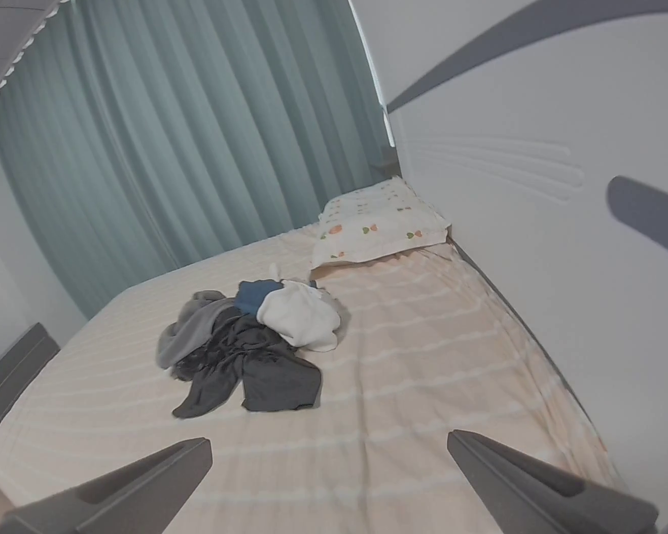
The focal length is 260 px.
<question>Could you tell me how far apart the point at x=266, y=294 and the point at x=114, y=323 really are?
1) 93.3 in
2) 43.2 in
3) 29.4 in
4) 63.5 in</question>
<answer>2)</answer>
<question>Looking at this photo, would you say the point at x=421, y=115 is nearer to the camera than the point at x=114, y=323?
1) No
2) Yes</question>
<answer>2)</answer>
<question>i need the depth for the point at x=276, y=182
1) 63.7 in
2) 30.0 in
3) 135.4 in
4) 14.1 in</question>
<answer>1)</answer>
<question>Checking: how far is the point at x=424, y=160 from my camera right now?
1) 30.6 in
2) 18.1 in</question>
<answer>1)</answer>
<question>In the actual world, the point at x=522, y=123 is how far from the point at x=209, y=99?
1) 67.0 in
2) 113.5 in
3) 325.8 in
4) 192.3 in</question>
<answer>1)</answer>
